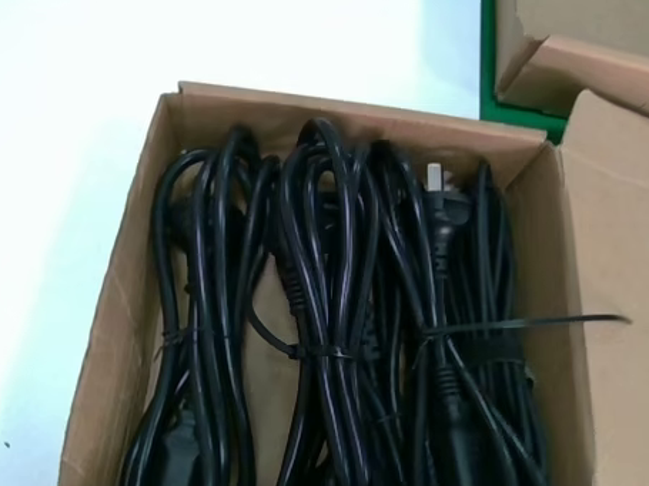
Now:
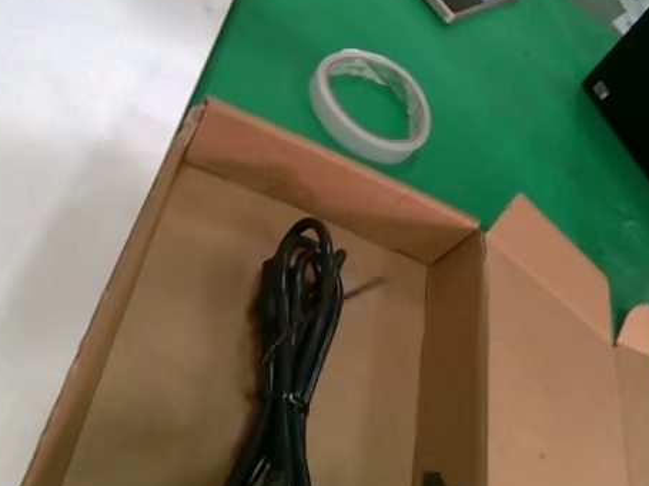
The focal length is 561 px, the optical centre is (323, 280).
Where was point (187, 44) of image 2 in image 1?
out of view
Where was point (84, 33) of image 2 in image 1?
out of view
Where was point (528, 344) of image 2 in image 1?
out of view
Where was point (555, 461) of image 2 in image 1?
out of view
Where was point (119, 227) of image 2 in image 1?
out of view
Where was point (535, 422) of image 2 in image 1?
out of view
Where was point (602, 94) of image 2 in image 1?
out of view
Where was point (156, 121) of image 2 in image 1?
out of view
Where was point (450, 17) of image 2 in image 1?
out of view
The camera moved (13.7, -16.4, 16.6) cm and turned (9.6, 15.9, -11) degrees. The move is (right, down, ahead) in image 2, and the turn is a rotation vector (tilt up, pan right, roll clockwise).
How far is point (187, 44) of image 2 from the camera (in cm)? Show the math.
In image 1: out of view, so can't triangulate
Depth by eye ≈ 35.8 cm
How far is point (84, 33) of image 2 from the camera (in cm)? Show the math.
In image 1: out of view, so can't triangulate
Depth by eye ≈ 32.5 cm
